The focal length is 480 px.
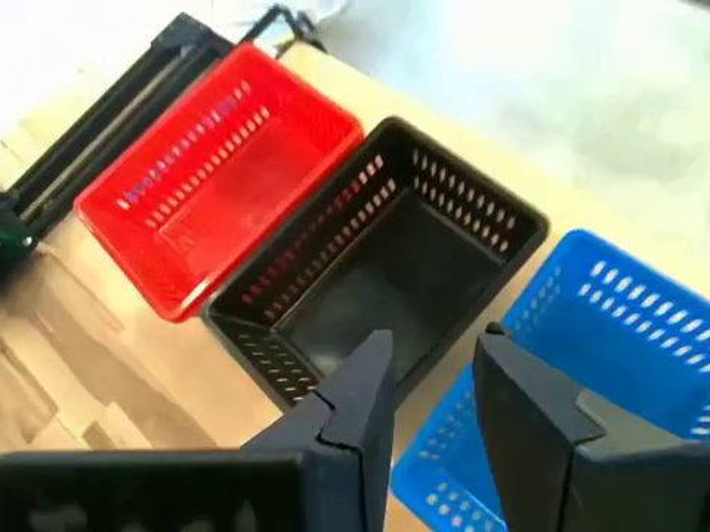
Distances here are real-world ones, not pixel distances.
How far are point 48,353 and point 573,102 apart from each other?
1455 mm

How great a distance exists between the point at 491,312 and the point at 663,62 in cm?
154.6

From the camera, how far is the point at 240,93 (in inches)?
13.26

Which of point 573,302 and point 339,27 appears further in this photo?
point 339,27

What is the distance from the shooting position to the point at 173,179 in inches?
13.44

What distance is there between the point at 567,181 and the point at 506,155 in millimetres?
1145

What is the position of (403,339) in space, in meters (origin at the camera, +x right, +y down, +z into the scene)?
(0.029, 0.043, 0.283)

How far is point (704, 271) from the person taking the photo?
262 mm

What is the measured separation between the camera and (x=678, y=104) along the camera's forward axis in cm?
133.2

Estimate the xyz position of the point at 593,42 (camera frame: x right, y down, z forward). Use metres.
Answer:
(0.762, -0.715, 1.474)

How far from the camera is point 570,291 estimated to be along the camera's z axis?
0.861 feet

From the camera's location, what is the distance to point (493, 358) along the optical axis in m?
0.088

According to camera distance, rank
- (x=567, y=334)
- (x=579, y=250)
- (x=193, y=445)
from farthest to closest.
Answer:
(x=193, y=445) → (x=567, y=334) → (x=579, y=250)

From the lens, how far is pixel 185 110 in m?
0.324

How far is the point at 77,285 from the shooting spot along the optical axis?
0.550 metres

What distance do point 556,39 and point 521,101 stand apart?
10.46 inches

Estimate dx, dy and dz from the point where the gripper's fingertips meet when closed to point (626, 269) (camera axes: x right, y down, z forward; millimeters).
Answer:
(112, -17, 113)

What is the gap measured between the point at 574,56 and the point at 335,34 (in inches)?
32.77

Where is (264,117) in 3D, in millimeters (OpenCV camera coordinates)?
(-66, -109, 357)

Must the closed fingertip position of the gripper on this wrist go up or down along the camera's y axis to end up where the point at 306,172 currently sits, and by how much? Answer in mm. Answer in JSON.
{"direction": "up", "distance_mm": 85}

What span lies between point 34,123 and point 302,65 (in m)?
0.456

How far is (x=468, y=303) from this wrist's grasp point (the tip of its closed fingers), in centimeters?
17.8

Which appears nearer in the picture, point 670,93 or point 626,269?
point 626,269

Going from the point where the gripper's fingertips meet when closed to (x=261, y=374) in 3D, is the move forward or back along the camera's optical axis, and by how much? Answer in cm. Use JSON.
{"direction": "forward", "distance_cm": 13.3}

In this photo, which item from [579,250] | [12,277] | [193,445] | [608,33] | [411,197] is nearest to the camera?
[579,250]

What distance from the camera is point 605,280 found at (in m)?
0.238

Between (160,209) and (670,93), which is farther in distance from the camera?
(670,93)
